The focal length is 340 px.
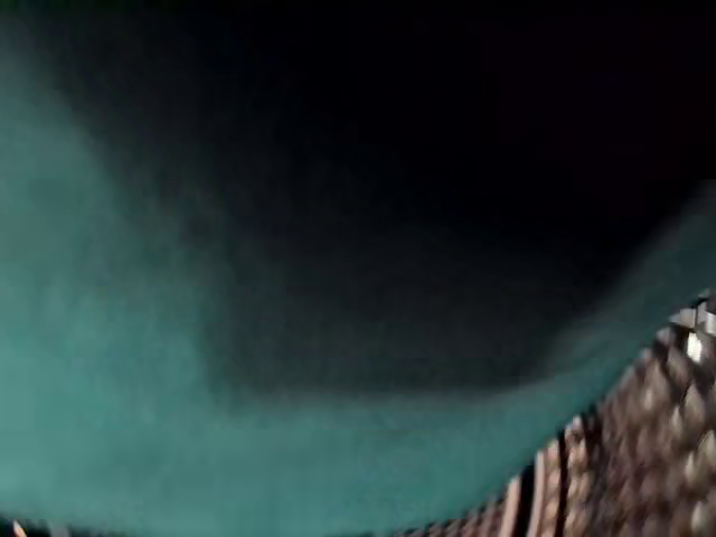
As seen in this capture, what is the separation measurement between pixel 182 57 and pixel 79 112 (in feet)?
0.049

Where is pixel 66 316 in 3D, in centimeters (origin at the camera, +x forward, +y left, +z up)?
(5.0, 4.5, -0.5)

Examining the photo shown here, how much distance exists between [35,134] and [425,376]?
62 mm

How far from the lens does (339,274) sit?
0.049m

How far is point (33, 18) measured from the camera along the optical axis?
0.039 m

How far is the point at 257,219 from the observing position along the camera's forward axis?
0.047m

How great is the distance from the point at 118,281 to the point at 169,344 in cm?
1.1

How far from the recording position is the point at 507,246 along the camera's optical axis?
0.050 meters

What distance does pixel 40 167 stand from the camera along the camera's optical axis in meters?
0.045

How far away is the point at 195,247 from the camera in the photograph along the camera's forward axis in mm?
47

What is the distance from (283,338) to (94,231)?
29 millimetres

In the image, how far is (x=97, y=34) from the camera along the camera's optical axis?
4.3 centimetres

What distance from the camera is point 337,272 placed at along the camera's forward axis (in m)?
0.049

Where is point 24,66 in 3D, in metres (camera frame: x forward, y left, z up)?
(0.040, 0.042, 0.026)
